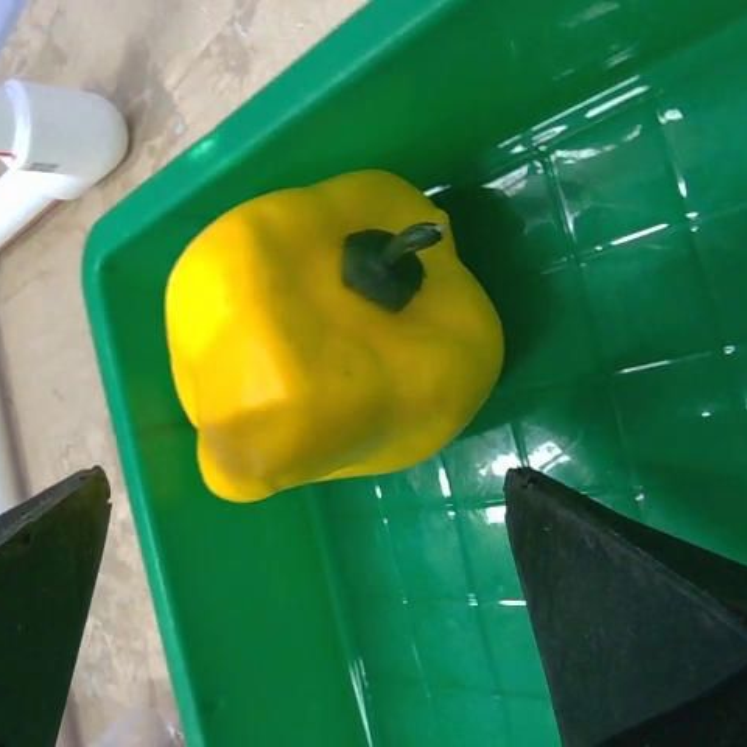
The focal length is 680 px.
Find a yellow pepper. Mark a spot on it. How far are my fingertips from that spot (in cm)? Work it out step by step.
Where the fingertips would meet: at (307, 502), depth ≈ 14.8 cm
Yellow pepper: at (338, 341), depth ≈ 13.7 cm
Ahead = object depth - fingertip depth = 13.7 - 14.8 = -1.1 cm
Right of the fingertips ≈ 0.6 cm
Down from the fingertips ≈ -3.4 cm
Straight-line distance = sqrt(ahead^2 + right^2 + down^2) = sqrt((-1.1)^2 + 0.6^2 + (-3.4)^2) = 3.6 cm
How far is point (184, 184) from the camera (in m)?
0.16
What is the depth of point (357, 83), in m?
0.13
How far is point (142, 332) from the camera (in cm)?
20.2
